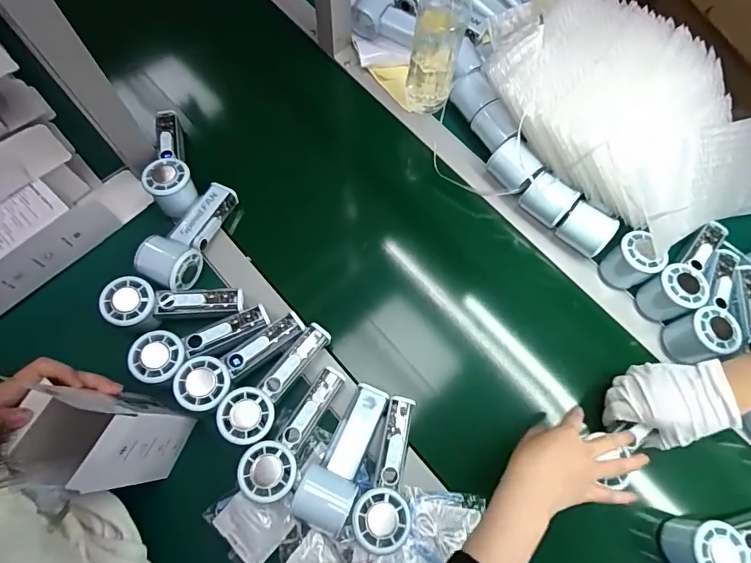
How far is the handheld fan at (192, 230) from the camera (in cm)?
57.8
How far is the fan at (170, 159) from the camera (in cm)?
60.8
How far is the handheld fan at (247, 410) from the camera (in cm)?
51.7
